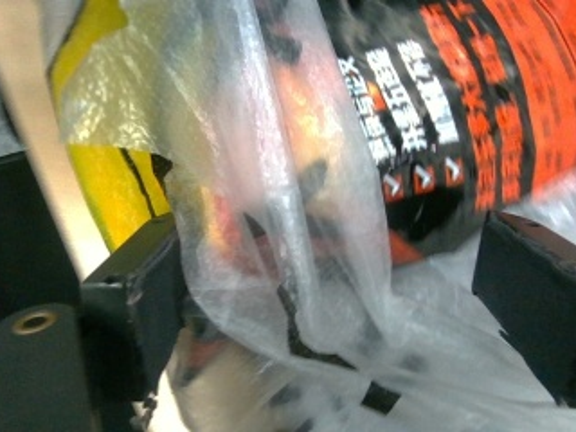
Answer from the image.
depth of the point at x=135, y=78 78 mm.
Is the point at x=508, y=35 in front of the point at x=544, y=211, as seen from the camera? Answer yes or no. Yes.
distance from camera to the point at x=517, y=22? 99 mm.
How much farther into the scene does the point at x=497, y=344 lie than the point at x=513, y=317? 34 mm.
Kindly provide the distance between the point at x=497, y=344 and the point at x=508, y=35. 85 mm.
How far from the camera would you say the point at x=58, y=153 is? 163 mm.
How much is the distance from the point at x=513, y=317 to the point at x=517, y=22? 75 mm.
